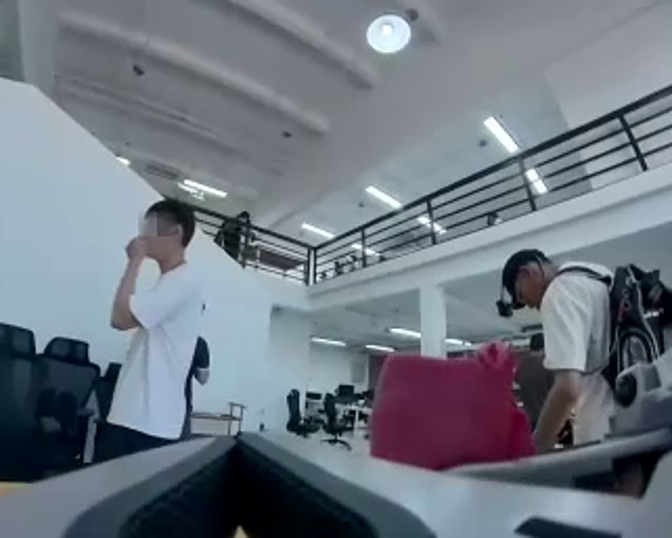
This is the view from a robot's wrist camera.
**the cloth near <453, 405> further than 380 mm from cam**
no

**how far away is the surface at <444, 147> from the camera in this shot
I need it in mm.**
Looks like 6511 mm.

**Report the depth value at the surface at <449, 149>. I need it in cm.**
Looks like 656.3 cm.

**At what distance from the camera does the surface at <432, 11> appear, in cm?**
423.6 cm, roughly.

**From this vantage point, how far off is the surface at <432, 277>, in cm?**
The camera is 432.9 cm from the surface at <432, 277>.

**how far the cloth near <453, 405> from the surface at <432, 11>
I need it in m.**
Estimated: 5.859 m.

